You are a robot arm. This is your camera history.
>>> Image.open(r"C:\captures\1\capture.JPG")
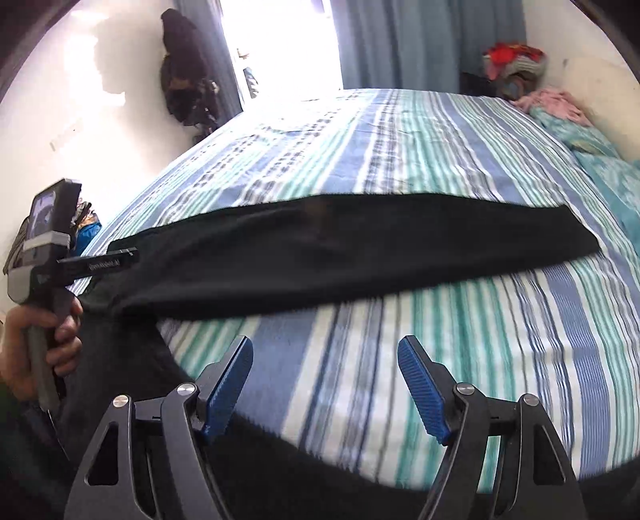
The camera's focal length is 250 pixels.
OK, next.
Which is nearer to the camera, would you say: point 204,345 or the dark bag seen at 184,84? point 204,345
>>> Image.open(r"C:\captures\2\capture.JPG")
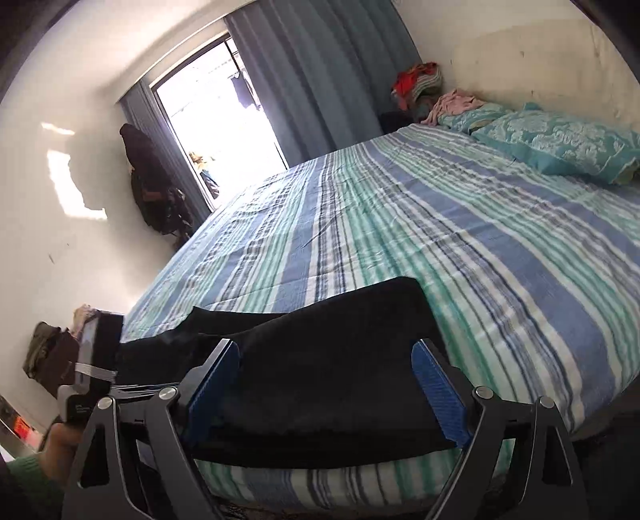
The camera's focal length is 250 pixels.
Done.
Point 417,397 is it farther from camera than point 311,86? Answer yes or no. No.
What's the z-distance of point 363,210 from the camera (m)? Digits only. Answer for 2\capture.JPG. 0.573
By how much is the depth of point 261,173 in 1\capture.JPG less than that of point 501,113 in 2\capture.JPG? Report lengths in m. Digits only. 0.235
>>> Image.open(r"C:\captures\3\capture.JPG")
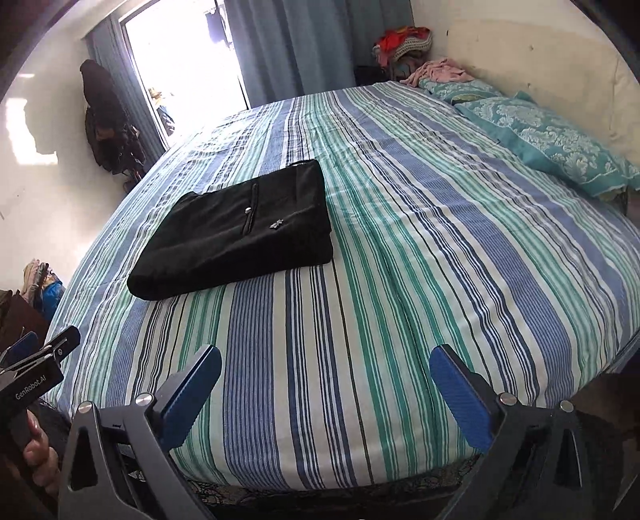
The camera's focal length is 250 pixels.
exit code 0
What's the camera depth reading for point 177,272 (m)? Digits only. 0.279
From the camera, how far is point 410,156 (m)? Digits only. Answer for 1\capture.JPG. 0.440
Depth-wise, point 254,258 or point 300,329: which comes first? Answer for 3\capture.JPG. point 300,329
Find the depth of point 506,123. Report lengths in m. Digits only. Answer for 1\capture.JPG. 0.597
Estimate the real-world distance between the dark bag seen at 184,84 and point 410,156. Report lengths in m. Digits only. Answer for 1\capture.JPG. 2.213
